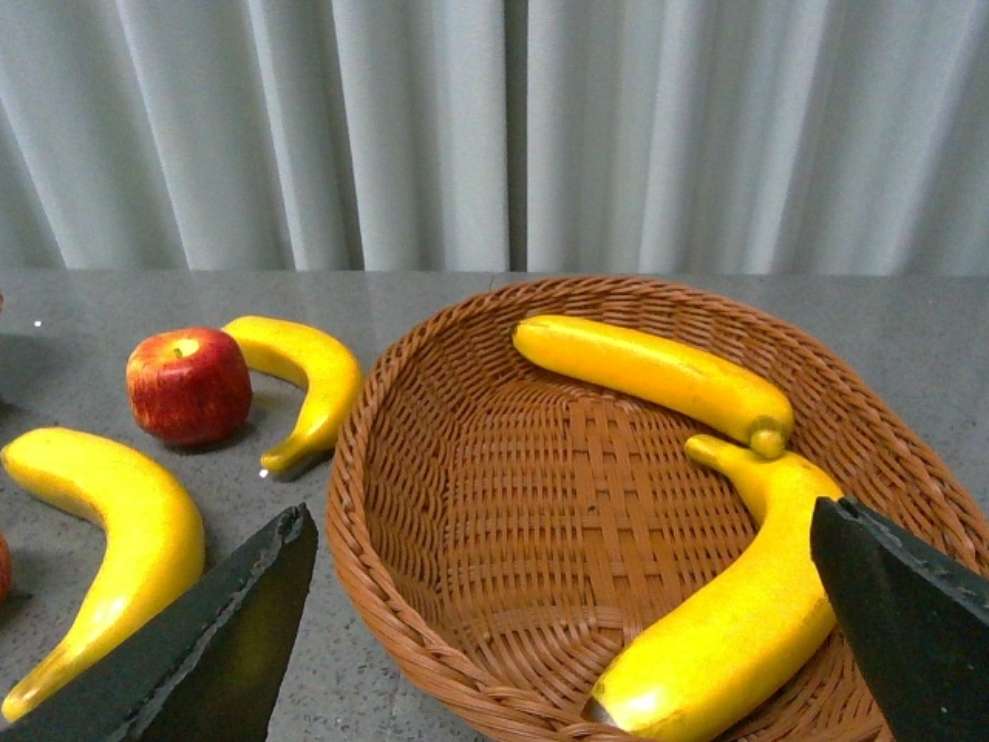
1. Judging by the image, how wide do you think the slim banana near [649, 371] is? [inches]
1.6 in.
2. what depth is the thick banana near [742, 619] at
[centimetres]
21.7 cm.
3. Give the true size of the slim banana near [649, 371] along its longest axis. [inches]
6.8 in.
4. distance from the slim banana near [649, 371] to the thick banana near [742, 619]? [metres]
0.178 m.
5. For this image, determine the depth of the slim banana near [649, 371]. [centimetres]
37.1 cm.
